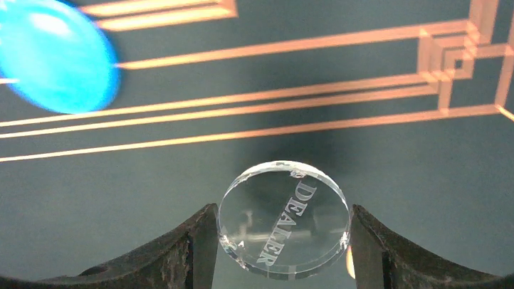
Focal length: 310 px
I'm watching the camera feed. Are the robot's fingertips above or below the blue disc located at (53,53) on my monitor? In the picture, the robot's fingertips are below the blue disc located at (53,53).
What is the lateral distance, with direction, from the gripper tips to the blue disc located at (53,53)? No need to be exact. Roughly 10 cm to the left for the blue disc located at (53,53).
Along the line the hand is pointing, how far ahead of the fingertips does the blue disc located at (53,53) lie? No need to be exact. Around 4 cm to go.
